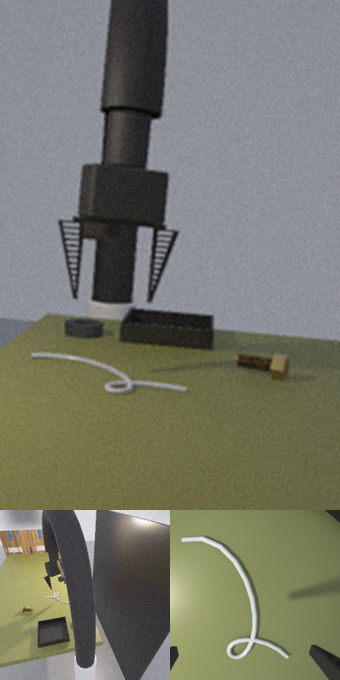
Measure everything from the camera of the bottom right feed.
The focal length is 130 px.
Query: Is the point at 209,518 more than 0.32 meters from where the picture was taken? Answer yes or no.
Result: no
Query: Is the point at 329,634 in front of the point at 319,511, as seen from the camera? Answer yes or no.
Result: no
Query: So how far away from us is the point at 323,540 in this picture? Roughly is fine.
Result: I'd estimate 0.16 meters.
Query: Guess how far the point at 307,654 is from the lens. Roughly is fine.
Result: That's 0.20 meters.
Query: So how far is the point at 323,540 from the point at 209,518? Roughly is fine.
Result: I'd say 0.16 meters.
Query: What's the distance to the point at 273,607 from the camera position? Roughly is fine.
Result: About 0.17 meters from the camera.
